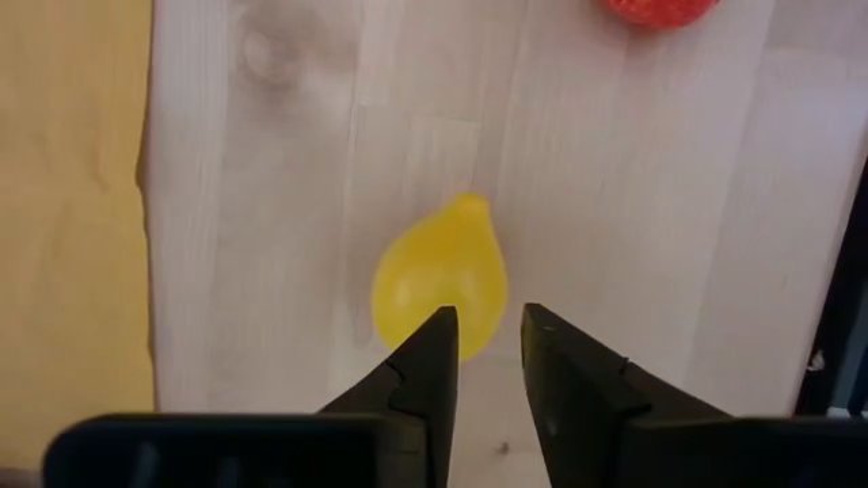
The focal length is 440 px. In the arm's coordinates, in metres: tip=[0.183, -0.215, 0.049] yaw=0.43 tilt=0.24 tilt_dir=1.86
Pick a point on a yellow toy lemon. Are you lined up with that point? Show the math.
Yellow toy lemon: at (441, 270)
Where the gripper would land: (468, 302)
Gap right in the image ≈ -0.009 m
Gap up in the image ≈ 0.010 m
Image right, in the arm's axes = (cos(yaw), sin(yaw)) = (cos(0.43), sin(0.43)) = (0.909, 0.417)
Image up, in the arm's axes = (-sin(yaw), cos(yaw)) = (-0.417, 0.909)
Move = gap right × image right + gap up × image up = -0.009 × (0.909, 0.417) + 0.010 × (-0.417, 0.909) = (-0.012, 0.005) m
Goal = tip + move = (0.183, -0.215) + (-0.012, 0.005) = (0.171, -0.210) m
Distance to move = √((-0.012)² + 0.005²) = 0.013 m
Lined up (within 0.02 m)? 0.013 < 0.02, so yes
